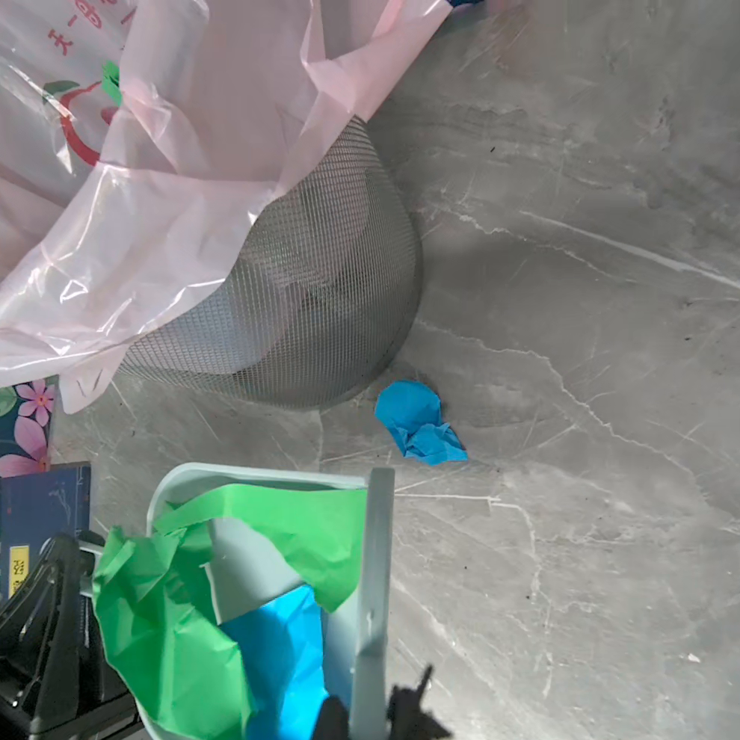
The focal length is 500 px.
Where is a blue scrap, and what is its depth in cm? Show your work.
Position in the image: (409, 406)
Edge pixels: (395, 383), (436, 464)
Span in the image = sqrt((436 - 395)^2 + (464 - 383)^2) = 91 px
Real span: about 6.5 cm
Depth = focal length * real span / span in the image = 500 * 6.5 / 91 = 35.7 cm
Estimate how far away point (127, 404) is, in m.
0.563
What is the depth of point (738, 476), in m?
0.307
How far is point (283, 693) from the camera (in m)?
0.194
